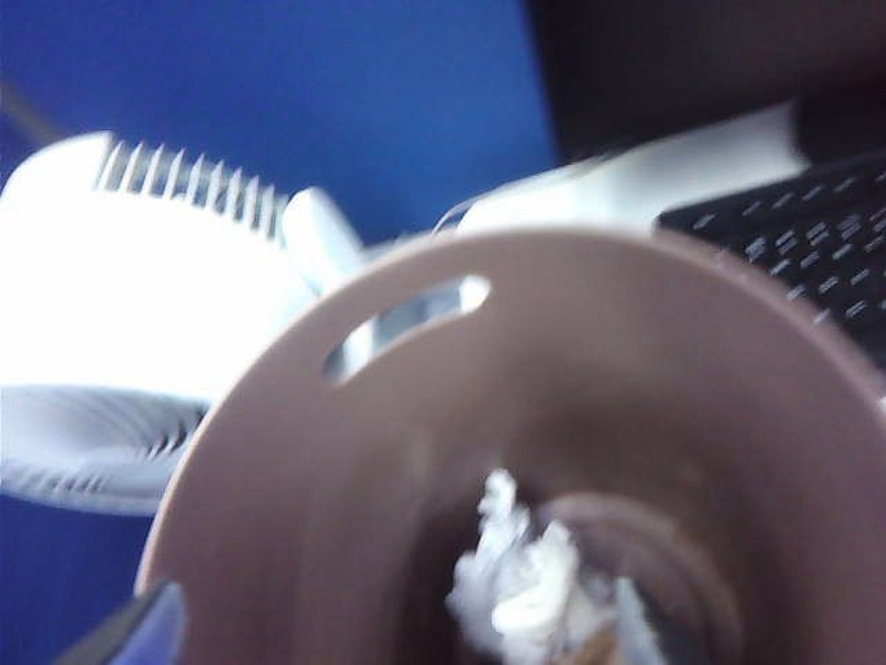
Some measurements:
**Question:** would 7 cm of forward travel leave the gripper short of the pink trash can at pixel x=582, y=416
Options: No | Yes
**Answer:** Yes

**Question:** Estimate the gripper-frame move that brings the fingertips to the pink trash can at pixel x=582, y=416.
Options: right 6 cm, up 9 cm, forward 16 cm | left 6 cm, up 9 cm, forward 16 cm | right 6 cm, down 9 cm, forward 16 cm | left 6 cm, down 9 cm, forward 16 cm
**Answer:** right 6 cm, down 9 cm, forward 16 cm

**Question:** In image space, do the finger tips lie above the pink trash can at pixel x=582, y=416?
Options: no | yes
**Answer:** no

